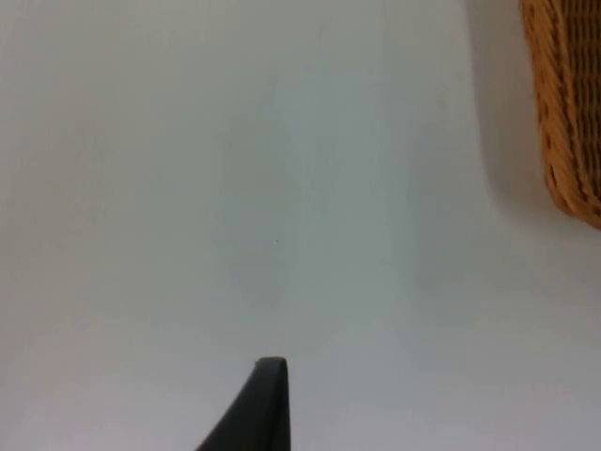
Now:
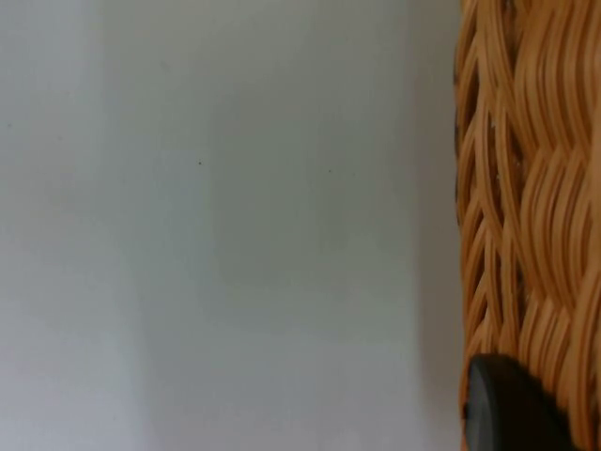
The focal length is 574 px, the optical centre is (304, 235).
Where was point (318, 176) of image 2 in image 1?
[460, 317]
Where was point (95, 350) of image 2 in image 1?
[338, 403]
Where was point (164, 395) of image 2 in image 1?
[372, 436]
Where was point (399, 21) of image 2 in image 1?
[505, 233]
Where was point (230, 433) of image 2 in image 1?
out of view
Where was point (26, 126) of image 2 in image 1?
[315, 285]
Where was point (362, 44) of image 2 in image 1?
[483, 246]
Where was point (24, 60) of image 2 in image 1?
[316, 256]
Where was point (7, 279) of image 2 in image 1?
[300, 359]
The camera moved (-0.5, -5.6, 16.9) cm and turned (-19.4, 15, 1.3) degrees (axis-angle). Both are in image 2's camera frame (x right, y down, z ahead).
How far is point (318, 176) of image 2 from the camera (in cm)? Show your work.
Same point in image 1: (460, 317)
Lens distortion: small
With the camera's turn undone = (460, 317) rotated by (19.4, -15, -1.3) degrees = (305, 118)
Parallax in y = 118 - 176 = -58 px
Pixels from centre = 118 - 235 = -117 px
Depth = (focal length · move down - pixels from centre · move ahead) / parallax = (574 · (-5.6) - (-117) · 16.9) / (-58) = (-3214.4 - (-1977.3)) / (-58) = -1237.1 / (-58) = 21.3 cm
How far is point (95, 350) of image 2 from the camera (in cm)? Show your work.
Same point in image 1: (338, 403)
Lens distortion: small
With the camera's turn undone = (338, 403) rotated by (19.4, -15, -1.3) degrees = (188, 205)
Parallax in y = 205 - 350 = -145 px
Pixels from centre = 205 - 235 = -30 px
Depth = (focal length · move down - pixels from centre · move ahead) / parallax = (574 · (-5.6) - (-30) · 16.9) / (-145) = (-3214.4 - (-507)) / (-145) = -2707.4 / (-145) = 18.7 cm
